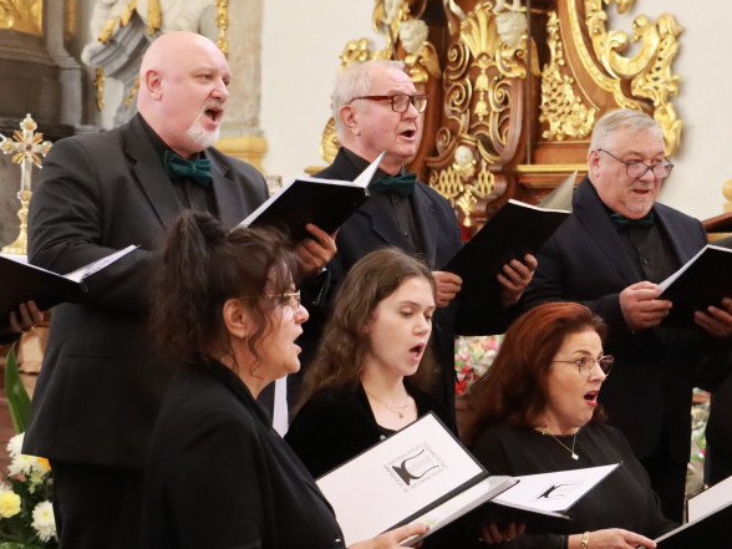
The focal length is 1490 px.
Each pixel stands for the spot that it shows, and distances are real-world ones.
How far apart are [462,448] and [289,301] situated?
49 centimetres

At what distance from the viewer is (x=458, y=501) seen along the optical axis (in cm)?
252

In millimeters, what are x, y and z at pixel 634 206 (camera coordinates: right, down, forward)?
(713, -182, 3928)

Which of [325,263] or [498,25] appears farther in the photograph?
[498,25]

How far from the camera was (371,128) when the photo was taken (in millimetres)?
3881

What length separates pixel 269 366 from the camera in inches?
93.3

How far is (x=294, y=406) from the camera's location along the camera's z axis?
325 cm

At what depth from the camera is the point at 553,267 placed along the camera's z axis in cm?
396

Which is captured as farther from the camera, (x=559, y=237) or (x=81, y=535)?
(x=559, y=237)

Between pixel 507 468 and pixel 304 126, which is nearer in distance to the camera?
pixel 507 468

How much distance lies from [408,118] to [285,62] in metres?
6.68

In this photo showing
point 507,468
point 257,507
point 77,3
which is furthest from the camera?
point 77,3

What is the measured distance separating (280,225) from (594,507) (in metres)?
0.87

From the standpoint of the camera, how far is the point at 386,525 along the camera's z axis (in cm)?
255

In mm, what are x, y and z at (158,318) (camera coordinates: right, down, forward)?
(-331, 70, 2388)

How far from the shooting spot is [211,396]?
2268 millimetres

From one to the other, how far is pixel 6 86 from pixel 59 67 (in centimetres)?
59

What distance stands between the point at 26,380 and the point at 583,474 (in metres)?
5.97

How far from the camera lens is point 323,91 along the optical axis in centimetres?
1010

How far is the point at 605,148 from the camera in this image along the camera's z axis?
154 inches

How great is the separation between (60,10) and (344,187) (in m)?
9.66

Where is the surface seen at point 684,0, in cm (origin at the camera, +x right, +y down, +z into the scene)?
(156, -135, 727)

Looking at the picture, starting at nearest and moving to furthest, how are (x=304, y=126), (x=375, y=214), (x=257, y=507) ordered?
(x=257, y=507) → (x=375, y=214) → (x=304, y=126)
